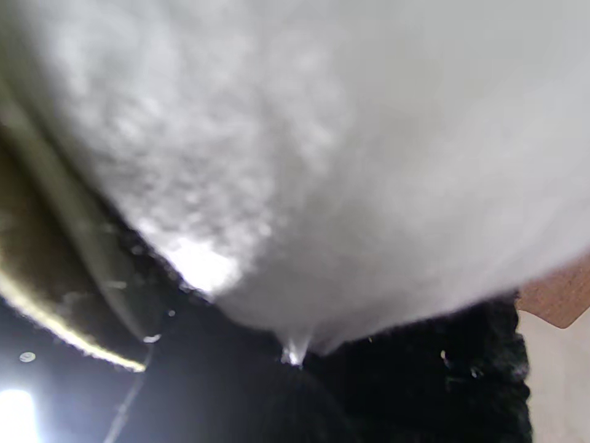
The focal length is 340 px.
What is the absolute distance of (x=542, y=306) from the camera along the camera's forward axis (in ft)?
1.274

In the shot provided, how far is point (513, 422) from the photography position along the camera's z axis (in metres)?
0.086

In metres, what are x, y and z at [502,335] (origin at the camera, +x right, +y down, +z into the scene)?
(0.065, 0.035, 0.098)

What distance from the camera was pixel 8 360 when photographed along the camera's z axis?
8.492 feet

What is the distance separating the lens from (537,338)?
15.27 inches

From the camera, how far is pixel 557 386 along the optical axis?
1.205 feet

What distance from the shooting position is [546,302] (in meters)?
0.386

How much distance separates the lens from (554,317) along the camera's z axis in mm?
379

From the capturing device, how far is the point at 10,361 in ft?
8.524
